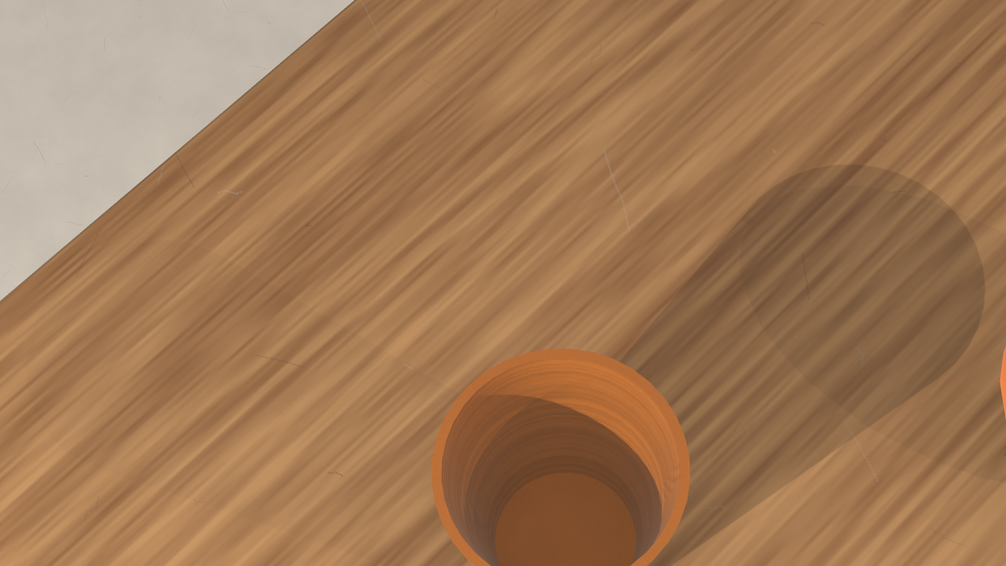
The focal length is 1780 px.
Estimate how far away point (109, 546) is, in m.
0.612
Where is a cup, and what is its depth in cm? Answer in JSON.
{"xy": [560, 464], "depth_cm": 60.4}
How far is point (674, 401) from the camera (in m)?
0.622
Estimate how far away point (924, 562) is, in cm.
59.6
